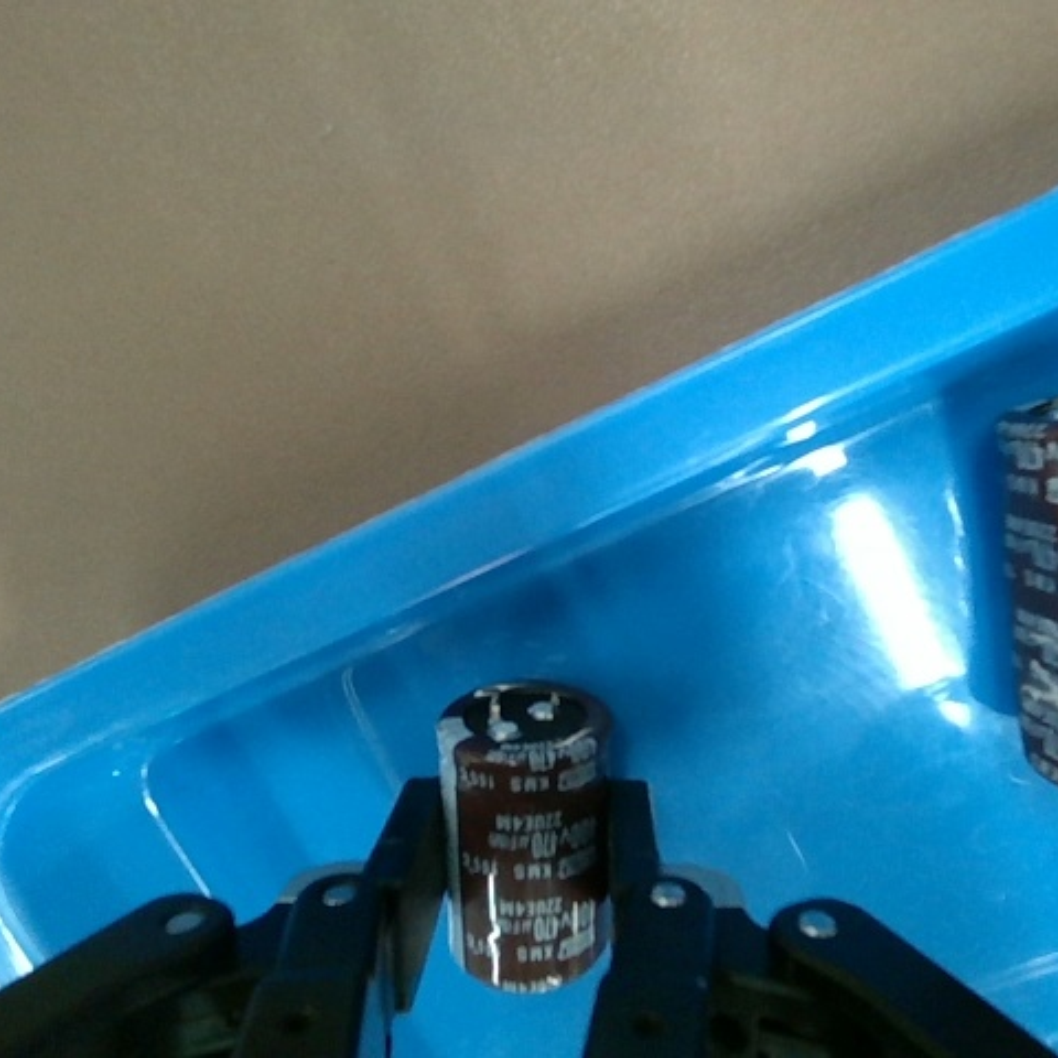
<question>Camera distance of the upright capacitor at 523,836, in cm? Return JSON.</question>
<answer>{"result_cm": 13}</answer>
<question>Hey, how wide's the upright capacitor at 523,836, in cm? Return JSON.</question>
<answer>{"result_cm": 3}</answer>
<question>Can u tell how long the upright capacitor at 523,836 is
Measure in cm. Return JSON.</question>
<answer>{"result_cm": 5}</answer>
